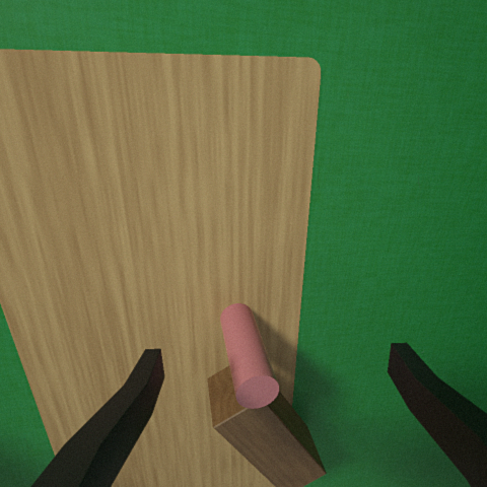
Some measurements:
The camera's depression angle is 64°.
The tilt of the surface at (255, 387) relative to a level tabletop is 0°.
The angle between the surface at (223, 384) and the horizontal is 90°.
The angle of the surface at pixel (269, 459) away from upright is 90°.
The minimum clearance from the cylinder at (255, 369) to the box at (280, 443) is 0.03 m.
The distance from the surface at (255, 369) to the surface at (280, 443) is 0.11 m.
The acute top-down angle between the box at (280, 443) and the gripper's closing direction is 62°.
